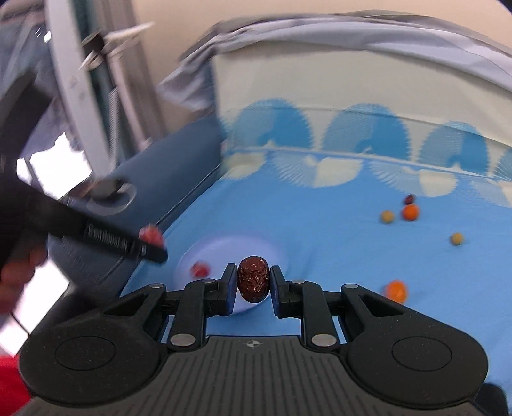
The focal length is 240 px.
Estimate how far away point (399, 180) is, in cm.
54.3
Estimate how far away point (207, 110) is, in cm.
82.6
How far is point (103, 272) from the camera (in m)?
0.37
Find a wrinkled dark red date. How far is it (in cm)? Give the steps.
Location: (253, 278)
Endpoints: (253, 255), (253, 303)
Size in pixels = 303 - 255 = 48 px
Real size ≈ 2.7 cm
Distance from the camera = focal length * real size / size in pixels = 240 * 2.7 / 48 = 13.5 cm
